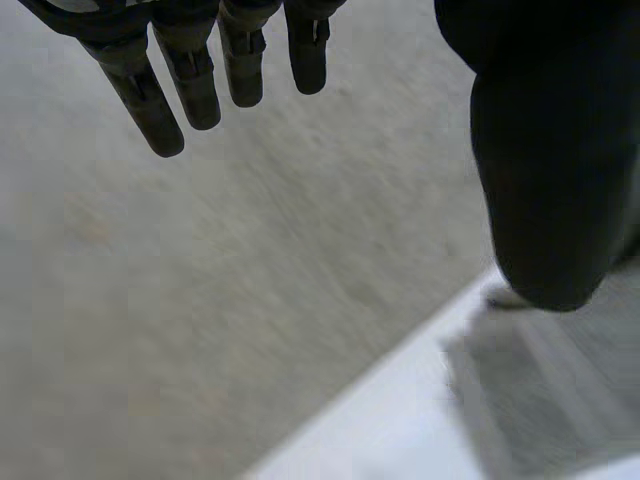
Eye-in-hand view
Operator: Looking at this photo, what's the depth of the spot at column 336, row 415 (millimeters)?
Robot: 539 millimeters.
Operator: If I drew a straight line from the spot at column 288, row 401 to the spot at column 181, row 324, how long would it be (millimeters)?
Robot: 187 millimeters.
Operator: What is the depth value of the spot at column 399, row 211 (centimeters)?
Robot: 67 centimeters.
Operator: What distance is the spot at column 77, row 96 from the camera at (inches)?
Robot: 22 inches.
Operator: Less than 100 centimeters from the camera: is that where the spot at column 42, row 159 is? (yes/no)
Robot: Yes.
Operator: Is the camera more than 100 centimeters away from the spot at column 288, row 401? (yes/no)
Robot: No.
